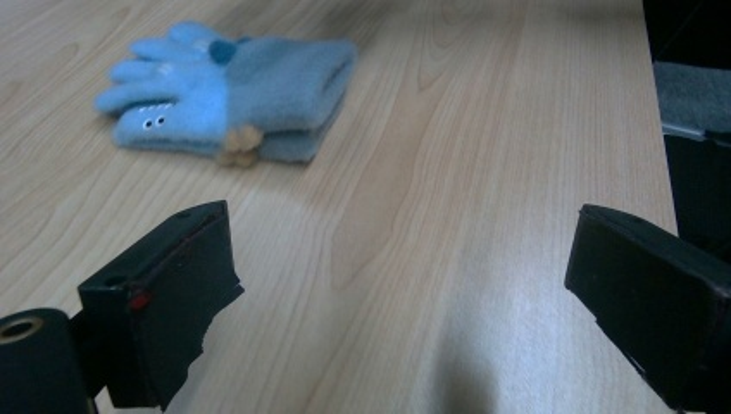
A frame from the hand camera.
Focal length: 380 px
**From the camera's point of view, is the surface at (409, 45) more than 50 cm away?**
nope

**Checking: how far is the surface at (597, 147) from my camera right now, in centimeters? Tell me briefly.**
The surface at (597, 147) has a depth from the camera of 18.9 cm.

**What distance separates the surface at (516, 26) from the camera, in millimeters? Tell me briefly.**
The estimated depth of the surface at (516, 26) from the camera is 256 mm.

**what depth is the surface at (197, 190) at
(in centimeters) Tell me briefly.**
In camera coordinates, the surface at (197, 190) has a depth of 17.0 cm.

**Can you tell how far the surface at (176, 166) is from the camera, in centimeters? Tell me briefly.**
From the lens, the surface at (176, 166) is about 17.9 cm away.

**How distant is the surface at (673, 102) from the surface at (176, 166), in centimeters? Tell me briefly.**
The distance separating the surface at (176, 166) and the surface at (673, 102) is roughly 117.4 cm.

